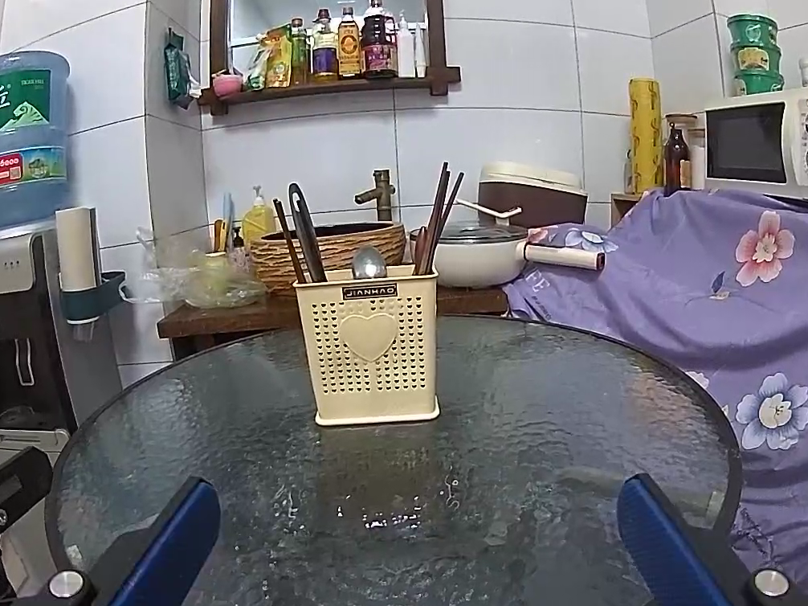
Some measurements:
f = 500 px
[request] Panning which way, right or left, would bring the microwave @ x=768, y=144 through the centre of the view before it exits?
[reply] right
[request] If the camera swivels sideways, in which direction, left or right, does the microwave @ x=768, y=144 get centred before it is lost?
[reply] right
